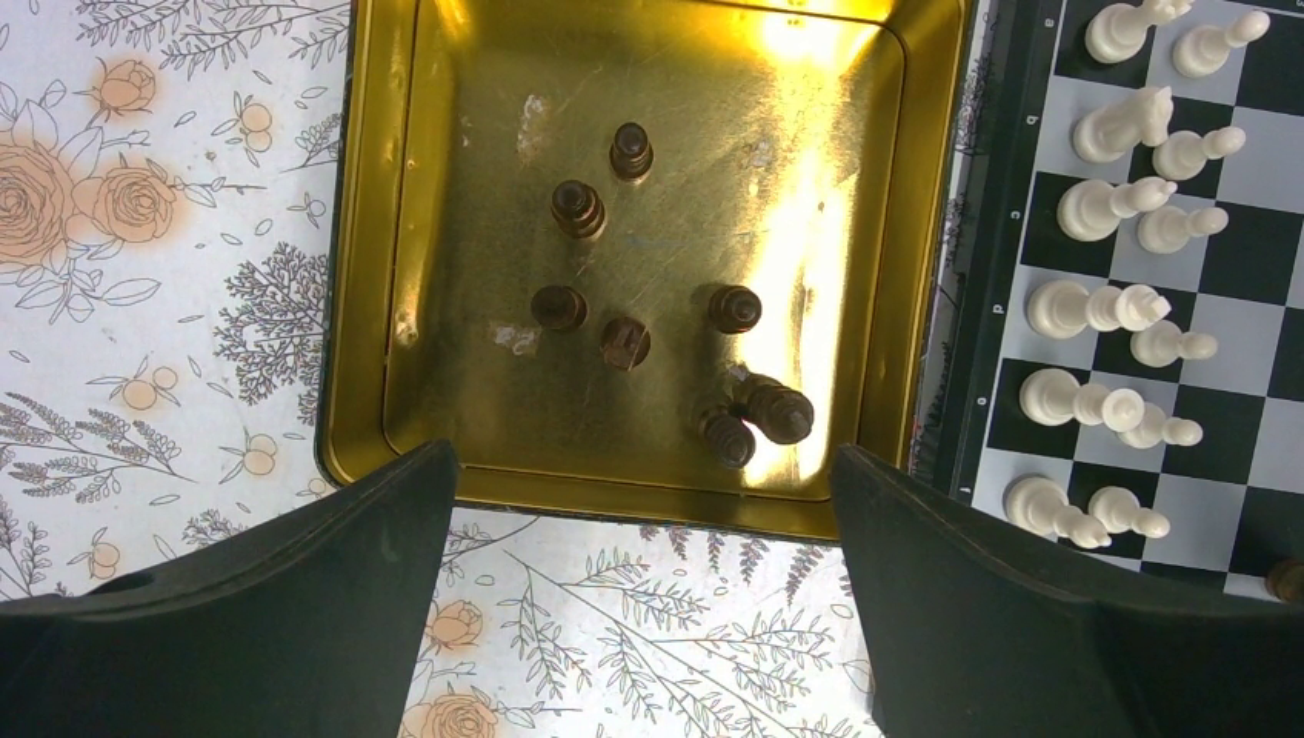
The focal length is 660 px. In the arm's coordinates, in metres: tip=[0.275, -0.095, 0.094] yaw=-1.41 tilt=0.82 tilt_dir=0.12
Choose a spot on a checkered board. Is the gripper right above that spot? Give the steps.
Checkered board: pixel (1224, 485)
Going straight down, the gripper lands at: (639, 416)
Error right in the image ~ 0.204 m
Error up in the image ~ -0.022 m
Image right, in the arm's axes = (cos(yaw), sin(yaw)) = (cos(-1.41), sin(-1.41)) = (0.160, -0.987)
Image up, in the arm's axes = (-sin(yaw), cos(yaw)) = (0.987, 0.160)
Move = error right * image right + error up * image up = 0.204 * (0.160, -0.987) + (-0.022) * (0.987, 0.160) = (0.011, -0.205) m
Target = tip + move = (0.275, -0.095) + (0.011, -0.205) = (0.286, -0.300) m
Distance to move = sqrt(0.011**2 + (-0.205)**2) = 0.205 m
Lined up (within 0.02 m)? 0.205 >= 0.02, so no
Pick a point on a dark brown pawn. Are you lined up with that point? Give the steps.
Dark brown pawn: pixel (577, 203)
Going straight down, the gripper lands at: (639, 416)
Error right in the image ~ -0.020 m
Error up in the image ~ 0.067 m
Image right, in the arm's axes = (cos(yaw), sin(yaw)) = (cos(-1.41), sin(-1.41)) = (0.160, -0.987)
Image up, in the arm's axes = (-sin(yaw), cos(yaw)) = (0.987, 0.160)
Move = error right * image right + error up * image up = -0.020 * (0.160, -0.987) + 0.067 * (0.987, 0.160) = (0.063, 0.030) m
Target = tip + move = (0.275, -0.095) + (0.063, 0.030) = (0.338, -0.065) m
Distance to move = sqrt(0.063**2 + 0.030**2) = 0.070 m
Lined up (within 0.02 m)? 0.070 >= 0.02, so no
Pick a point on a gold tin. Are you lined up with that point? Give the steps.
Gold tin: pixel (789, 96)
Going straight down, the gripper lands at: (639, 416)
Error right in the image ~ 0.051 m
Error up in the image ~ 0.111 m
Image right, in the arm's axes = (cos(yaw), sin(yaw)) = (cos(-1.41), sin(-1.41)) = (0.160, -0.987)
Image up, in the arm's axes = (-sin(yaw), cos(yaw)) = (0.987, 0.160)
Move = error right * image right + error up * image up = 0.051 * (0.160, -0.987) + 0.111 * (0.987, 0.160) = (0.118, -0.033) m
Target = tip + move = (0.275, -0.095) + (0.118, -0.033) = (0.393, -0.128) m
Distance to move = sqrt(0.118**2 + (-0.033)**2) = 0.123 m
Lined up (within 0.02 m)? 0.123 >= 0.02, so no
